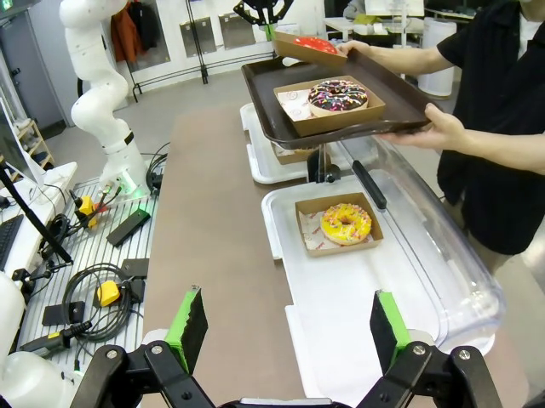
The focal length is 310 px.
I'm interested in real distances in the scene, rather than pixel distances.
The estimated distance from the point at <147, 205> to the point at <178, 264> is eighteen inches.
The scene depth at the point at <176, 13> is one hundred thirty-three inches.
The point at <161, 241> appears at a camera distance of twenty-five inches.
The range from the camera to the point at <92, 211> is thirty-six inches.
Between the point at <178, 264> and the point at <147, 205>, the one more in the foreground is the point at <178, 264>.
